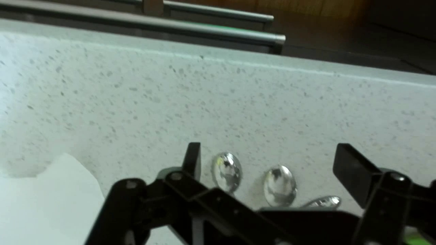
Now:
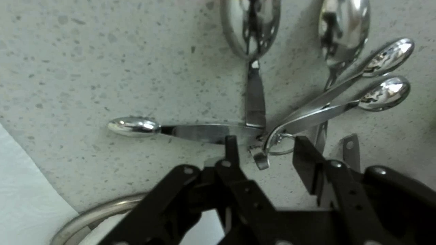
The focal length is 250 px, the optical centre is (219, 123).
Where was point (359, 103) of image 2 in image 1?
hidden
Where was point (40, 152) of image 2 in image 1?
hidden
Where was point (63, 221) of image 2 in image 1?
out of view
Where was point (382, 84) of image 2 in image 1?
hidden
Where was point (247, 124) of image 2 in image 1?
hidden
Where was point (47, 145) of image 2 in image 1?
hidden
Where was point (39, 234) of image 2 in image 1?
out of view
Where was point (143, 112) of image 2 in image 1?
hidden
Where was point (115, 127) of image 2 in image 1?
hidden
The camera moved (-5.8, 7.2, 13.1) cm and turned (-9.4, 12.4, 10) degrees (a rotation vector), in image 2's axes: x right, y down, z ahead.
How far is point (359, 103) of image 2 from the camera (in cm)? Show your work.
Match in image 1: hidden, so can't triangulate
Depth ≈ 19.2 cm
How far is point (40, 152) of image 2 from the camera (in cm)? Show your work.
Match in image 1: hidden, so can't triangulate
Depth ≈ 13.6 cm
